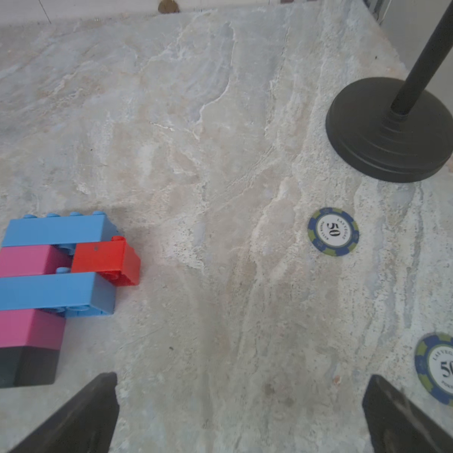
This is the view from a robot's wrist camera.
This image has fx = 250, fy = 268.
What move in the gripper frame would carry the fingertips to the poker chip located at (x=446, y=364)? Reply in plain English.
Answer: Move the gripper 136 millimetres right, 54 millimetres down and 54 millimetres forward.
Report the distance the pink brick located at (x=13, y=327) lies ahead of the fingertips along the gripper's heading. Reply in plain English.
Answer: 45 millimetres in the pointing direction.
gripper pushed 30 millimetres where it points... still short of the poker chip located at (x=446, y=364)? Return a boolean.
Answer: true
